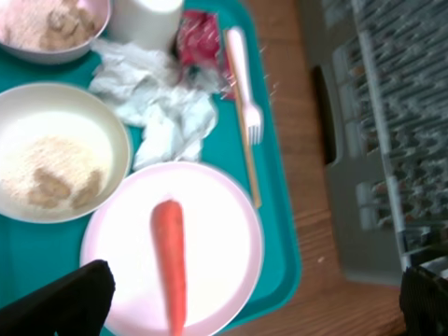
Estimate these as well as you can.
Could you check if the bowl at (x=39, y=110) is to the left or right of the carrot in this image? left
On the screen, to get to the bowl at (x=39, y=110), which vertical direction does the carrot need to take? up
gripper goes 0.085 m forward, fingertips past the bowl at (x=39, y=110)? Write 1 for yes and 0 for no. 0
